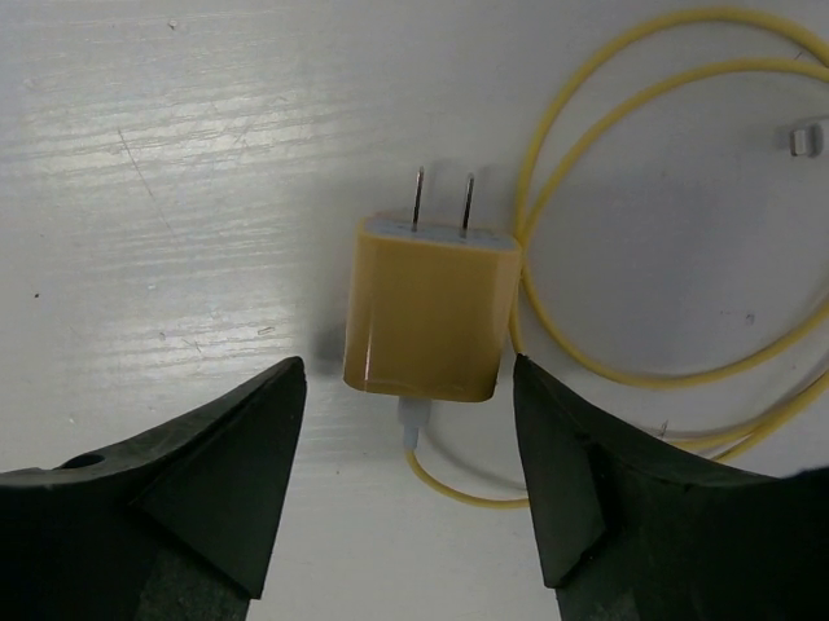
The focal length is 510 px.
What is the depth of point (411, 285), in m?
0.12
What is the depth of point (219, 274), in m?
0.15
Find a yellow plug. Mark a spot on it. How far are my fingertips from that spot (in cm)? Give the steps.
Where the fingertips would meet: at (406, 371), depth: about 14.9 cm
Yellow plug: at (433, 285), depth: about 12.2 cm
Forward = object depth - fingertip depth = 12.2 - 14.9 = -2.7 cm
Right of the fingertips: about 0.7 cm
Down from the fingertips: about -2.4 cm
Total distance = sqrt(forward^2 + right^2 + down^2) = sqrt((-2.7)^2 + 0.7^2 + (-2.4)^2) = 3.7 cm
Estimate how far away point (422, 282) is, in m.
0.12
